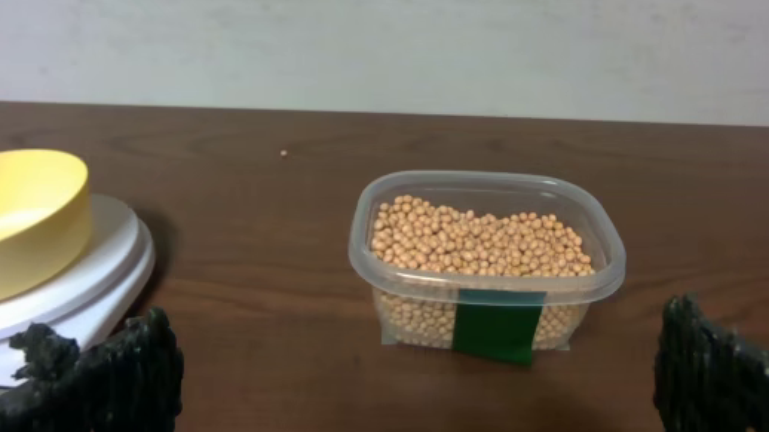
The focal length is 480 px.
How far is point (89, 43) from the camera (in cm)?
57.6
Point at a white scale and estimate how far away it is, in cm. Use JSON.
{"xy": [80, 302], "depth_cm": 28.7}
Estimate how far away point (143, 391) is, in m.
0.085
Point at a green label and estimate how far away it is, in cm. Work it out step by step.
Position in the image: (493, 333)
Endpoints: (456, 315), (535, 329)
Apparent size = sqrt((535 - 456)**2 + (329 - 315)**2) = 80 px
Actual size ~ 4.6 cm
Distance from the camera = focal length * actual size / apparent size = 480 * 4.6 / 80 = 27.6 cm
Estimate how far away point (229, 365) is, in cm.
28.8
